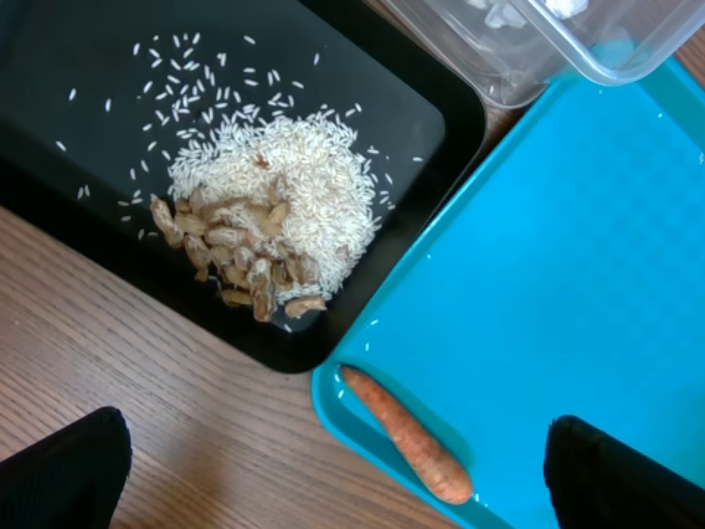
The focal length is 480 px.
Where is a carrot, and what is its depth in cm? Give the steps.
Location: (444, 476)
Opposite edges: (340, 370), (467, 500)
Size in the image = √((467 − 340)² + (500 − 370)²) = 182 px
Actual size ≈ 11.8 cm
Distance = focal length × actual size / size in the image = 480 × 11.8 / 182 = 31.1 cm
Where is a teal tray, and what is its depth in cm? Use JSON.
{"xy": [594, 294], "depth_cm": 31.4}
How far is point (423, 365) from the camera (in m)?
0.32
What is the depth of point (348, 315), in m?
0.29
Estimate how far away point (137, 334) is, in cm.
30.1
